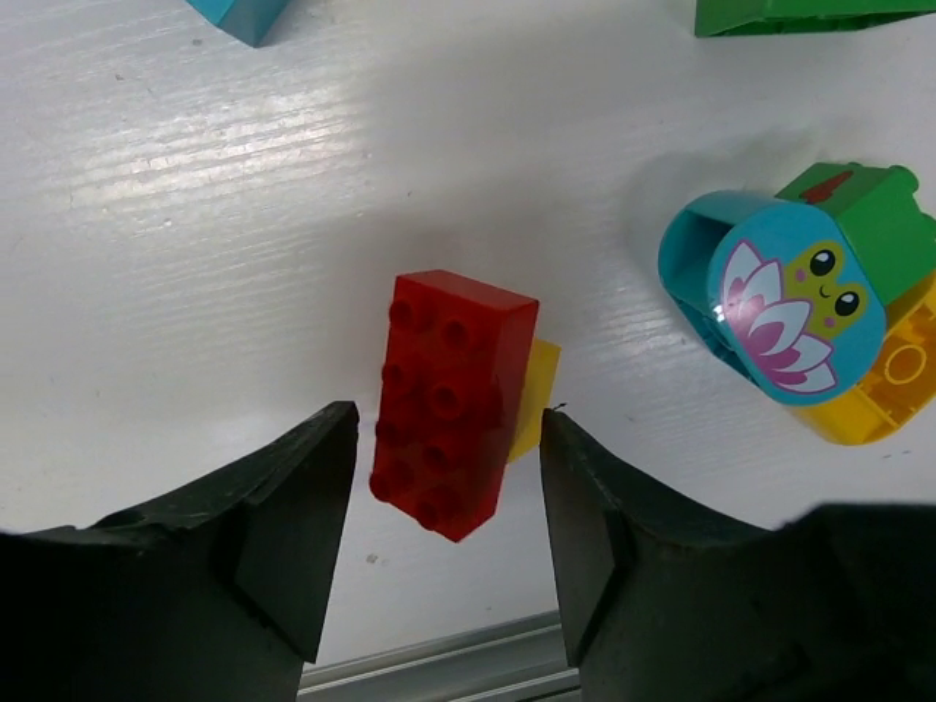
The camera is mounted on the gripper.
- To place a cup beside the red lego near (459, 340) on the side away from the green lego near (875, 211), should it go left or right of the red lego near (459, 340) in the image?
A: right
B: left
- B: left
- Which way should a wrist camera swing, right or left, to re-center its view from the red lego near (459, 340) to the green lego near (875, 211)?
A: right
B: left
- A: right
- If detections are sorted by top-left-origin y in ascending order, which comes first, the green lego near (875, 211) or the red lego near (459, 340)?
A: the red lego
B: the green lego
- B: the green lego
- If y increases upward from the bottom of the image, is the y of the green lego near (875, 211) minus the y of the red lego near (459, 340) positive or negative?
A: positive
B: negative
- A: positive
